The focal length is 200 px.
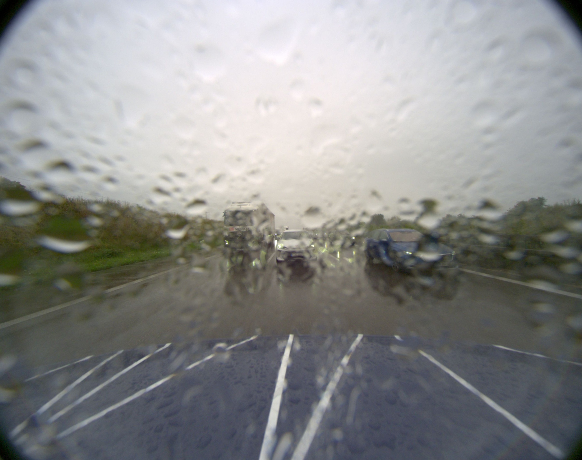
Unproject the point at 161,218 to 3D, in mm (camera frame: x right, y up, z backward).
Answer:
(-16453, 1743, -25749)

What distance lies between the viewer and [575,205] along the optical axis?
28.3m

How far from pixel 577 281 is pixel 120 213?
28593mm

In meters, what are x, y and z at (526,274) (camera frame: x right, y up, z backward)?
(7.30, -1.32, -6.36)

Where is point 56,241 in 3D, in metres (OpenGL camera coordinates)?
(-12.94, -0.53, -11.21)

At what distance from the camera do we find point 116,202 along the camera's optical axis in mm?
20682

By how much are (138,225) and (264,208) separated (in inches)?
482

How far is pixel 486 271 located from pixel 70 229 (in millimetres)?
22276

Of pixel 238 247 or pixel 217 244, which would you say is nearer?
pixel 238 247

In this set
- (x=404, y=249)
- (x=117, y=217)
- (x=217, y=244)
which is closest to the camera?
(x=404, y=249)

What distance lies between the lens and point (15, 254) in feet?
30.6

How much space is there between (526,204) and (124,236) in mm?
92822

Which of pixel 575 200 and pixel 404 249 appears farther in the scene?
pixel 575 200

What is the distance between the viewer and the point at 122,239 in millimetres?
15890

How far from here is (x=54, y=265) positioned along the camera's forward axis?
32.4 ft

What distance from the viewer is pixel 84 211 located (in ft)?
49.8

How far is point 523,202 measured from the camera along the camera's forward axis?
6108 centimetres

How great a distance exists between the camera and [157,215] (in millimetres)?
25367

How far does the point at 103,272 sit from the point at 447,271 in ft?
45.7

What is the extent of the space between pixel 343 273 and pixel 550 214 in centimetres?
4156

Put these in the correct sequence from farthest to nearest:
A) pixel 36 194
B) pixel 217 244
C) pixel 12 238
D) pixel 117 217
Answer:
pixel 217 244 > pixel 117 217 > pixel 36 194 > pixel 12 238

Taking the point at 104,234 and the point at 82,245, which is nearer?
the point at 82,245

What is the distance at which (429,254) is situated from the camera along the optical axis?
6.37 metres
